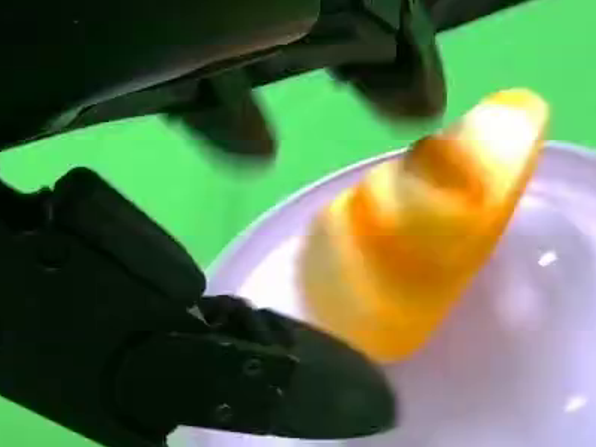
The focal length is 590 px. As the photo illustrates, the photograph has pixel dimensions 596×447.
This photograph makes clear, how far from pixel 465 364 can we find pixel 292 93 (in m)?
0.291

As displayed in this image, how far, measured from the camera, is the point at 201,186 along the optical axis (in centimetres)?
36.9

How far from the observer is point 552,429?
171mm

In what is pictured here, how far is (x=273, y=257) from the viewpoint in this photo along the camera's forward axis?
0.900ft

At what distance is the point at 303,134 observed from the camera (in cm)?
38.2

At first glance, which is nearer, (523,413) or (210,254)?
(523,413)

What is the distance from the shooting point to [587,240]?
21.6cm

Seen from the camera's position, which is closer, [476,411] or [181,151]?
[476,411]

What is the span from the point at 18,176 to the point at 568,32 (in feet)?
1.417

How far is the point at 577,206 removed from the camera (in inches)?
9.16

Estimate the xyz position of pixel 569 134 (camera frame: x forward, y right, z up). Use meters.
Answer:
(0.294, 0.141, 0.046)

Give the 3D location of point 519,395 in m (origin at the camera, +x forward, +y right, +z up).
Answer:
(0.182, 0.069, -0.054)

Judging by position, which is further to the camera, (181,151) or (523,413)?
(181,151)

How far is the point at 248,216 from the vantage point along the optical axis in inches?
12.81

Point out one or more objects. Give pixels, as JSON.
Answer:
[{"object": "bread", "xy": [429, 227]}]

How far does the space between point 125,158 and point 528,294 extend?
322mm

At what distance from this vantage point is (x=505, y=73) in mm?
366
